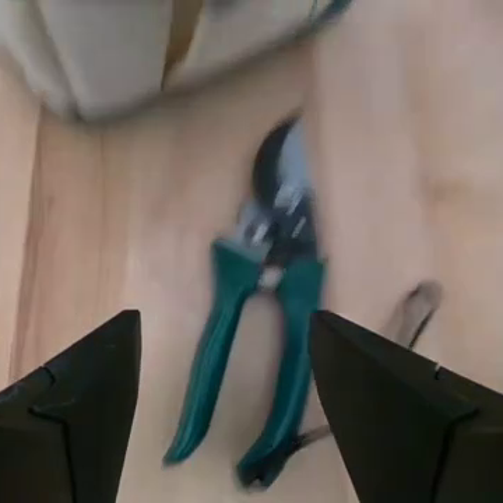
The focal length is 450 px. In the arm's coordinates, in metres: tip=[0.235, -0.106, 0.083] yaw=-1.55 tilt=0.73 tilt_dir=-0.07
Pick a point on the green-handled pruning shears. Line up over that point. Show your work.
Green-handled pruning shears: at (298, 322)
Spot straight below the gripper: (199, 370)
Offset right in the picture ≈ 0.040 m
Offset up in the picture ≈ 0.019 m
Picture right, in the arm's axes = (cos(yaw), sin(yaw)) = (cos(-1.55), sin(-1.55)) = (0.021, -1.000)
Picture up, in the arm's axes = (-sin(yaw), cos(yaw)) = (1.000, 0.021)
Move = offset right · picture right + offset up · picture up = 0.040 · (0.021, -1.000) + 0.019 · (1.000, 0.021) = (0.020, -0.040) m
New position = tip + move = (0.235, -0.106) + (0.020, -0.040) = (0.255, -0.146) m
Length of the move = √(0.020² + (-0.040)²) = 0.045 m
Lined up before moving (within 0.02 m)? 0.045 ≥ 0.02, so no
